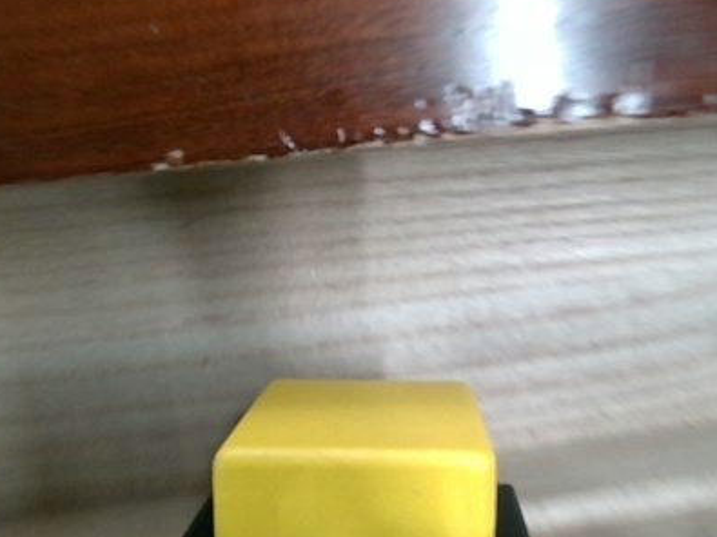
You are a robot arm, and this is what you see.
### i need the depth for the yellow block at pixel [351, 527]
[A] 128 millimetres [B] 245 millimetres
A

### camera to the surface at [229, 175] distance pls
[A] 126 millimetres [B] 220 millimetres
B

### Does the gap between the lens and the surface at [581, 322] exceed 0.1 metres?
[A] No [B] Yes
B

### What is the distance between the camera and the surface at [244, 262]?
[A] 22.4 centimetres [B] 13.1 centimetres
A

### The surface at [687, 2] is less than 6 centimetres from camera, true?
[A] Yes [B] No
B

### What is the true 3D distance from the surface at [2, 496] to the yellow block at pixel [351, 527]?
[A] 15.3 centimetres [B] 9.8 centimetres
A

